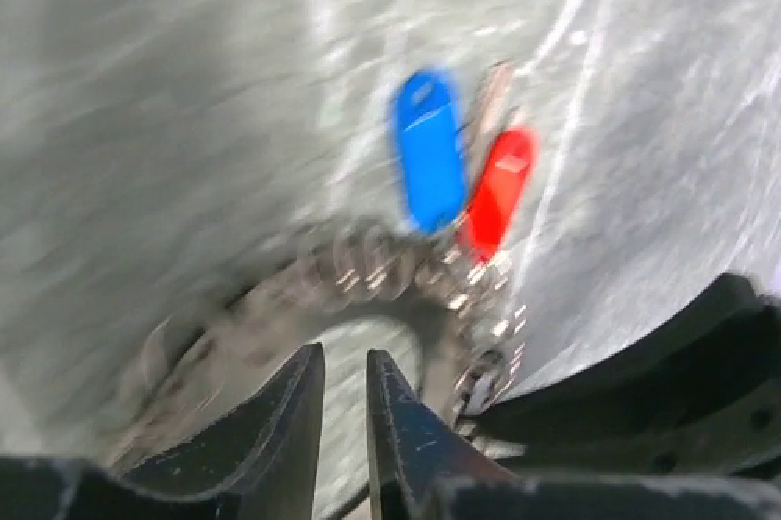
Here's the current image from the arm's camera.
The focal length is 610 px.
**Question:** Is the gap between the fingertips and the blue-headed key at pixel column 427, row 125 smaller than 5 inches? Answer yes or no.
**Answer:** yes

